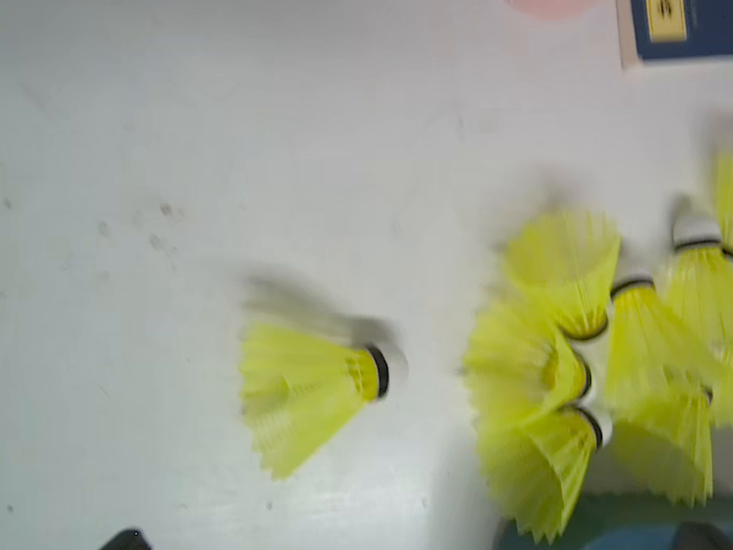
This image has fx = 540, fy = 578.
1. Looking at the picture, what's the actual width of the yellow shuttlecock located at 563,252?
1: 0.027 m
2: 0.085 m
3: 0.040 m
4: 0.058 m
4: 0.058 m
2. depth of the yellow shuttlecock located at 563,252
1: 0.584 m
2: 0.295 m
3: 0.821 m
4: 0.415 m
2: 0.295 m
